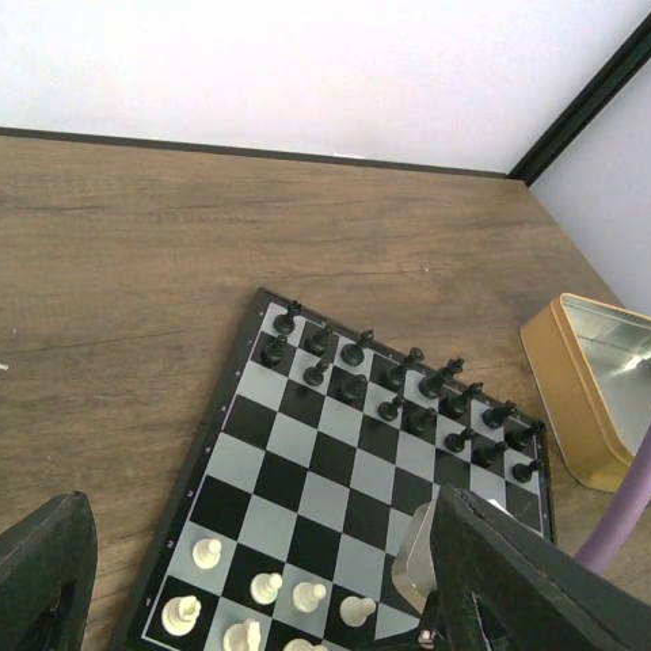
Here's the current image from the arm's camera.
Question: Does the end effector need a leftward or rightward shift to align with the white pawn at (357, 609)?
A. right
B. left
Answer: A.

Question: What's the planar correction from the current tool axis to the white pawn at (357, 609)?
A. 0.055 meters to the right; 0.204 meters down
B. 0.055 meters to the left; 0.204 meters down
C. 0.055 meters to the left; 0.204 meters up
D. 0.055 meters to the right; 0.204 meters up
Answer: A.

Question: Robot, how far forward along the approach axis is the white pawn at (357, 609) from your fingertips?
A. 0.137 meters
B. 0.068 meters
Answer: A.

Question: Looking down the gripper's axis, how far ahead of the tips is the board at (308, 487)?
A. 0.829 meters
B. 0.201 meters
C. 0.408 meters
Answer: B.

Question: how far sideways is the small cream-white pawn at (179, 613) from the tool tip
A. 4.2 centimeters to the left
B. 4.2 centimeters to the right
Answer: A.

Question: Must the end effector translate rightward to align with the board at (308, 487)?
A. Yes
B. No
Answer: A.

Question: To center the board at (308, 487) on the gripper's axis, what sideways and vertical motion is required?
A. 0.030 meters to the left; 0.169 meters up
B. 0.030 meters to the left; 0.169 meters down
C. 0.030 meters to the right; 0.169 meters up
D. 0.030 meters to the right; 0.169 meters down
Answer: D.

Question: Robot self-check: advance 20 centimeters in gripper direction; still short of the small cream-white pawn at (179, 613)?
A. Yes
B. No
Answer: B.

